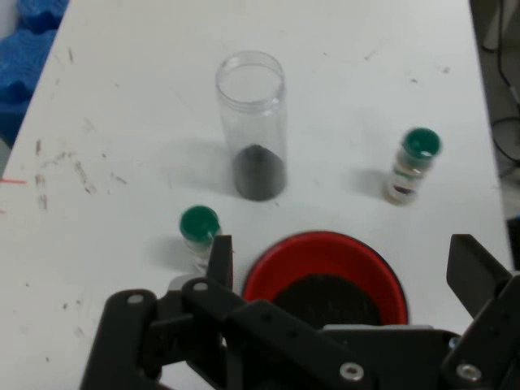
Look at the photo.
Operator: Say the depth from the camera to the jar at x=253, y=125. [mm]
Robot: roughly 443 millimetres
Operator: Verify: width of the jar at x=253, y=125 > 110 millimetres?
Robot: no
